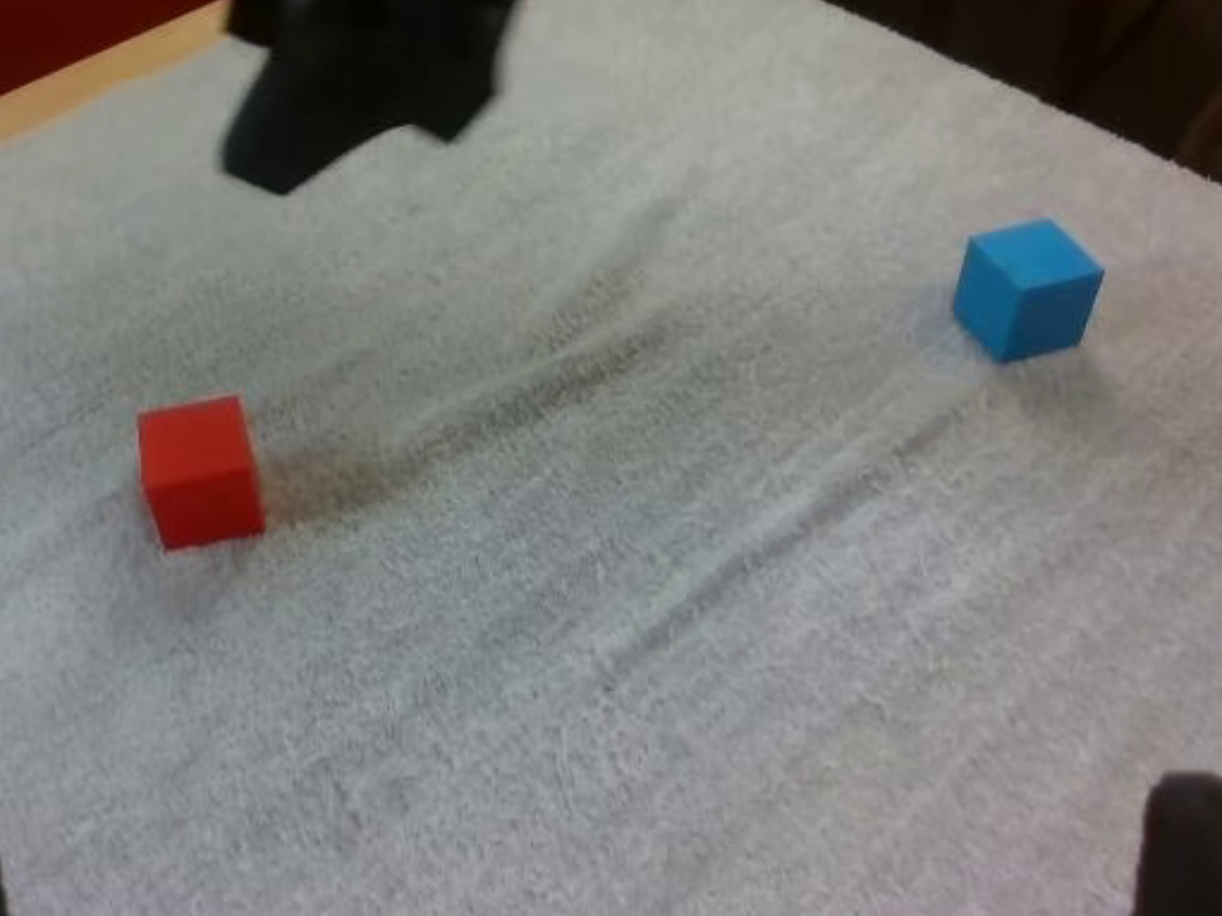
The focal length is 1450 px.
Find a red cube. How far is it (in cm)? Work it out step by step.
Pixel: (199, 472)
Edge pixels: (139, 484), (257, 463)
Apparent size = sqrt((257 - 139)^2 + (484 - 463)^2) = 120 px
Physical size ≈ 4.1 cm
Depth = focal length * physical size / apparent size = 1450 * 4.1 / 120 = 49.5 cm
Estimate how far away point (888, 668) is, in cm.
50.0
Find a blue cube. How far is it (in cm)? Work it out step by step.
Pixel: (1024, 288)
Edge pixels: (952, 308), (1103, 272)
Apparent size = sqrt((1103 - 952)^2 + (308 - 272)^2) = 155 px
Physical size ≈ 6.1 cm
Depth = focal length * physical size / apparent size = 1450 * 6.1 / 155 = 57.1 cm
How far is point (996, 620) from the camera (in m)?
0.513
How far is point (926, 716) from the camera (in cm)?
48.6
